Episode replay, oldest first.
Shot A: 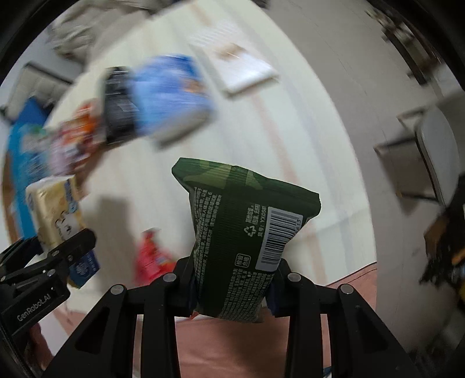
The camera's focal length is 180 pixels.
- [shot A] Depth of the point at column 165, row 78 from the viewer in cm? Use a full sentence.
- The z-distance from the camera to the point at column 165, row 78 is 13.7 centimetres.
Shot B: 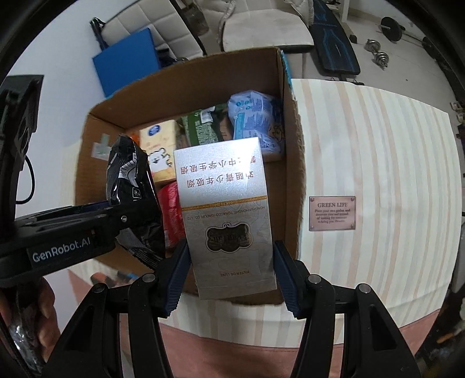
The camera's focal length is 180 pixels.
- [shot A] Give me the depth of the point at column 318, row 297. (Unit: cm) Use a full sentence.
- The z-distance from the camera to the point at column 318, row 297 is 6.1 centimetres.
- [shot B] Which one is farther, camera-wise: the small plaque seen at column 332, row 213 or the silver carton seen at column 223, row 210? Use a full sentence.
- When the small plaque seen at column 332, row 213 and the silver carton seen at column 223, row 210 are compared by camera distance, the farther is the small plaque.
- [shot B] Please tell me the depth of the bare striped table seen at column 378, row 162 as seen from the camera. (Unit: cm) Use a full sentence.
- The bare striped table seen at column 378, row 162 lies at roughly 19.1 centimetres from the camera.
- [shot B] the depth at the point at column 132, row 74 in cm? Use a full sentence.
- The camera's distance to the point at column 132, row 74 comes out to 50.1 centimetres.
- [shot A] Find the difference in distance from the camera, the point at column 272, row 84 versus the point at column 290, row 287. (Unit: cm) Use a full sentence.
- Seen from the camera, the point at column 272, row 84 lies further off than the point at column 290, row 287 by about 7.6 centimetres.
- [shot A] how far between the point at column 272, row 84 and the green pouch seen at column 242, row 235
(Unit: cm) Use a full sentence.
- A straight line from the point at column 272, row 84 to the green pouch seen at column 242, row 235 would be 15.3 centimetres long.
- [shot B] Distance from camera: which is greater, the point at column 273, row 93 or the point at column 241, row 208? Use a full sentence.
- Measured from the camera, the farther of the point at column 273, row 93 and the point at column 241, row 208 is the point at column 273, row 93.
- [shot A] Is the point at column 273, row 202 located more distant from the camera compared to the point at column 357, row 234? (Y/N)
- N
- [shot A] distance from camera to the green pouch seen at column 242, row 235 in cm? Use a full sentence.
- The range from the camera to the green pouch seen at column 242, row 235 is 7.2 centimetres.
